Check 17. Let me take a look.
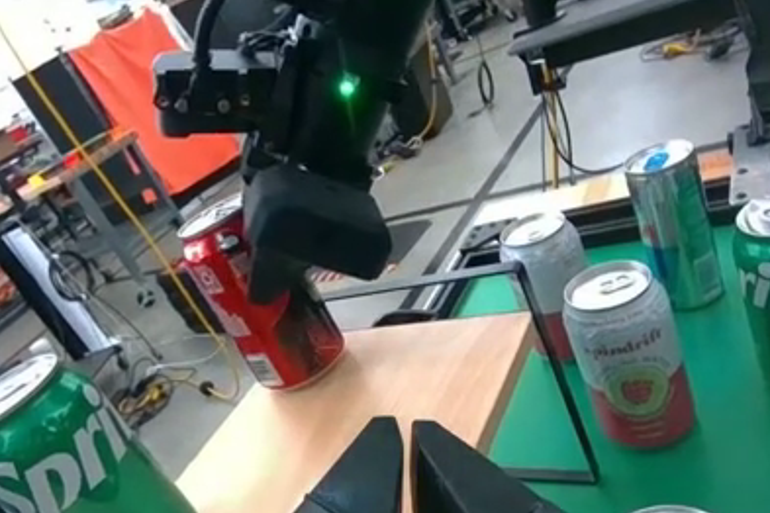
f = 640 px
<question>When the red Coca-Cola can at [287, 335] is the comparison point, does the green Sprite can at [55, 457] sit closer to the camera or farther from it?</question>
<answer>closer</answer>
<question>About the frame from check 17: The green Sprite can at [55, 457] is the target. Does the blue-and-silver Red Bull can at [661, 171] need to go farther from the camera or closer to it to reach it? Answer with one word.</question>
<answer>closer</answer>
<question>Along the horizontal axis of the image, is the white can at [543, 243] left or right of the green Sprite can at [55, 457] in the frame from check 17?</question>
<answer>right</answer>
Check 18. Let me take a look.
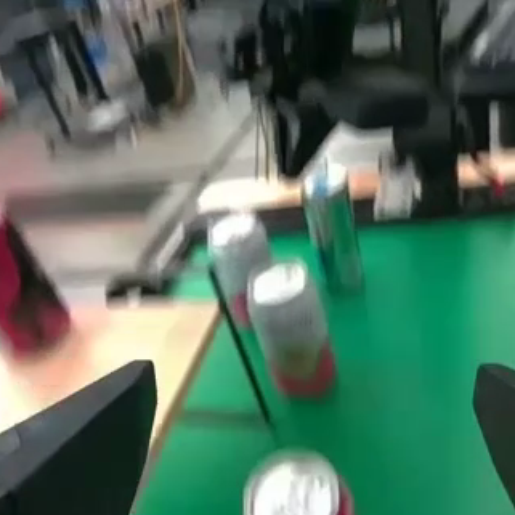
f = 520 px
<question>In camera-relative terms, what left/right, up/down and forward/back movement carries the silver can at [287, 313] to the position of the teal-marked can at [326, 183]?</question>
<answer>45 millimeters to the right, 134 millimeters up and 115 millimeters forward</answer>
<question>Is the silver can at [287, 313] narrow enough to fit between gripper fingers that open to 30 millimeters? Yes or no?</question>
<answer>no</answer>
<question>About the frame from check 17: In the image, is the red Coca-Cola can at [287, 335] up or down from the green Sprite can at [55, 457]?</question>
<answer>up</answer>
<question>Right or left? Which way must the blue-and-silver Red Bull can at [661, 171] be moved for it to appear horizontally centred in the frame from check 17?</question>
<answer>left</answer>
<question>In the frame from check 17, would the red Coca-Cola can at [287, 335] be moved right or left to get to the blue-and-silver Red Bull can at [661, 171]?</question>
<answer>right</answer>
